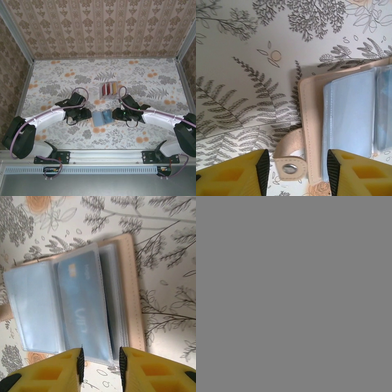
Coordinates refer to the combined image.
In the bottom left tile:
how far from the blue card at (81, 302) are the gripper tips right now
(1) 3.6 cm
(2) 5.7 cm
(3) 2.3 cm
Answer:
(2) 5.7 cm
